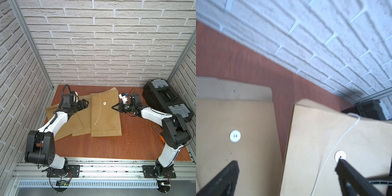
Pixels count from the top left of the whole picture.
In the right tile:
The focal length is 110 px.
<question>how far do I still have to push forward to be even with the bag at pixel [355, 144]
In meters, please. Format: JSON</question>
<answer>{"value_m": 0.091}</answer>
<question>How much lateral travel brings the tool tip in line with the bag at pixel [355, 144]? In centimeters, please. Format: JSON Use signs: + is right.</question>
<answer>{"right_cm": 12.7}</answer>
